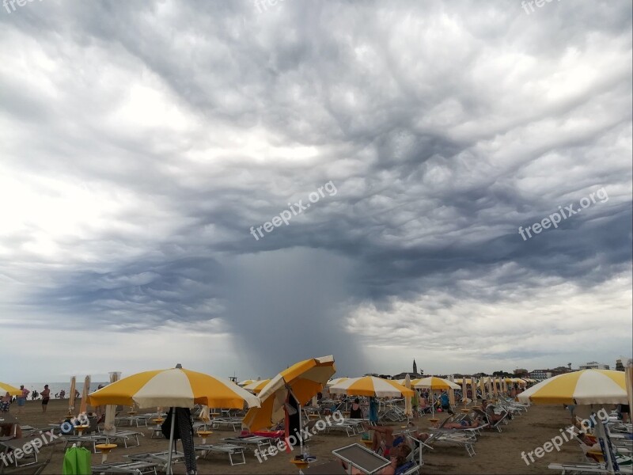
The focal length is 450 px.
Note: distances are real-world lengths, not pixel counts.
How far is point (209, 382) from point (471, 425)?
11.4 metres

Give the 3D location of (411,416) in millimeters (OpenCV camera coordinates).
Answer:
(5237, 9800, 24719)

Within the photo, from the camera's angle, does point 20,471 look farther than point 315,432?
No

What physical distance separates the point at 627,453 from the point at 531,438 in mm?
6571

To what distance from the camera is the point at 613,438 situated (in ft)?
41.8

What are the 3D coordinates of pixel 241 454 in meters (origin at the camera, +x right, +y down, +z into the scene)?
(-2.04, 5.91, 12.25)

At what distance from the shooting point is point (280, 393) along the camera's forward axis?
9711mm

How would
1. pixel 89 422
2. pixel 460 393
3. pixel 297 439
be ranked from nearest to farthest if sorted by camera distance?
pixel 297 439
pixel 89 422
pixel 460 393

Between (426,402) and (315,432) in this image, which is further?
(426,402)

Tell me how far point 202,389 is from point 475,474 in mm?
6868

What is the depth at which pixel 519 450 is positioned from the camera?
1362 cm

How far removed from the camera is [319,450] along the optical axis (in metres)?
13.1

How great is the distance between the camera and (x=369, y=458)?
26.4ft

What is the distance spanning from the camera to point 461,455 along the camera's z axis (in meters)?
12.7

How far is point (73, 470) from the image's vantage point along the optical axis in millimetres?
7395

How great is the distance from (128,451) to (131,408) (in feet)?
53.5

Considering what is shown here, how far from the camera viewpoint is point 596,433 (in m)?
9.59

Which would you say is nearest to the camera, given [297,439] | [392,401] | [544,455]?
[297,439]

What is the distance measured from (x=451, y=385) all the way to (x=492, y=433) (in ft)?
22.4

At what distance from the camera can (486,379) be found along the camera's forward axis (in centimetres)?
4388

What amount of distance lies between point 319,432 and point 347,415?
324 inches

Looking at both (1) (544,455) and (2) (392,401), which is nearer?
(1) (544,455)

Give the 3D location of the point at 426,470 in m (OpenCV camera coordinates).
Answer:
(2.58, 5.48, 10.58)
